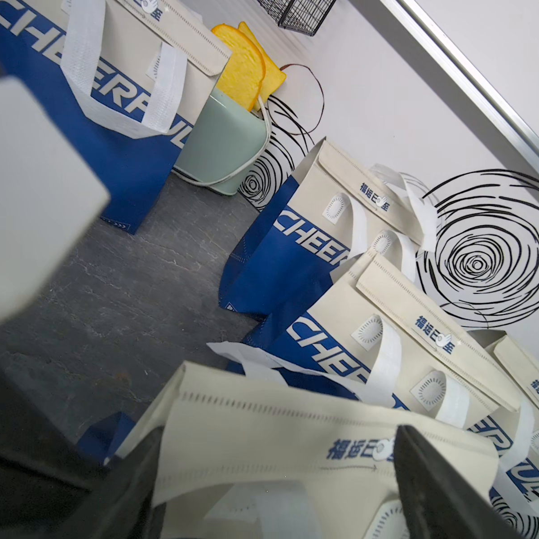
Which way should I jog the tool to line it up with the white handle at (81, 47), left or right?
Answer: left
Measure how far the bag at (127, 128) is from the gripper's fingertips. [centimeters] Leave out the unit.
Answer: 31.1
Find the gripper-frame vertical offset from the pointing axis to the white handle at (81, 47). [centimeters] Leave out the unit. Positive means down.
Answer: -13.1
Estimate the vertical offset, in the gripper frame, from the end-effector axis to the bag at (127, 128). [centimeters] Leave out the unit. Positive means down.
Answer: -7.0
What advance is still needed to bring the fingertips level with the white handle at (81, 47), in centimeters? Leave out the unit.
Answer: 24.8
